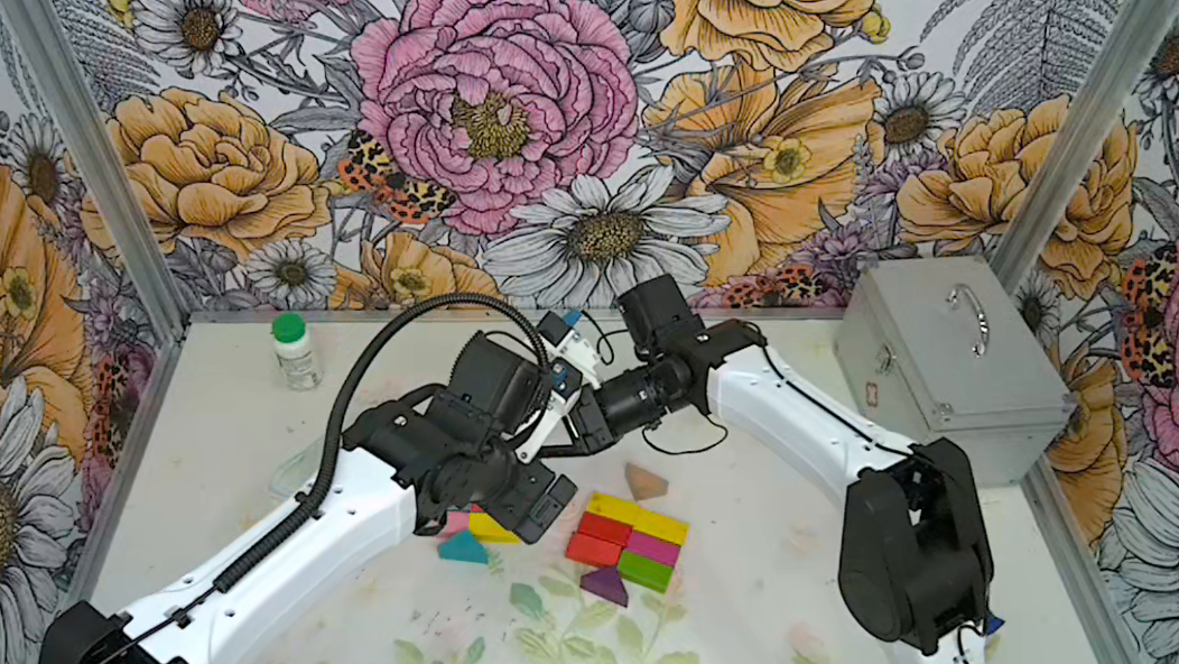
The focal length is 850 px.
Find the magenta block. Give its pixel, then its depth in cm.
(644, 544), 99.3 cm
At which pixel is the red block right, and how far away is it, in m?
(610, 531), 1.004 m
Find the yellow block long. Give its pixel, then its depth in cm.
(646, 522), 101.3 cm
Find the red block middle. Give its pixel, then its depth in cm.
(581, 546), 98.4 cm
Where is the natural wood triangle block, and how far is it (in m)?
(644, 485), 1.038 m
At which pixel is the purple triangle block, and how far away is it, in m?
(604, 582), 0.951 m
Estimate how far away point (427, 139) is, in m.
1.054
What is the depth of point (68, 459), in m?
1.014
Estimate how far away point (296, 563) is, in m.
0.498
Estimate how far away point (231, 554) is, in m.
0.491
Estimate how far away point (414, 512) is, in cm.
56.3
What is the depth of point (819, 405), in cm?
66.0
